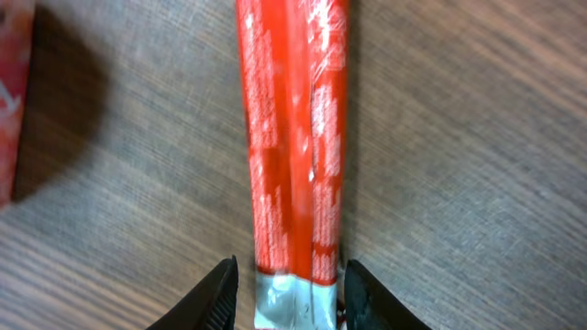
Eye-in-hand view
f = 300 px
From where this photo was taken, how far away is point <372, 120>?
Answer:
3.5 inches.
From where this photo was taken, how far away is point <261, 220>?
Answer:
3.4 inches.
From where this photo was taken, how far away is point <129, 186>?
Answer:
4.0 inches.
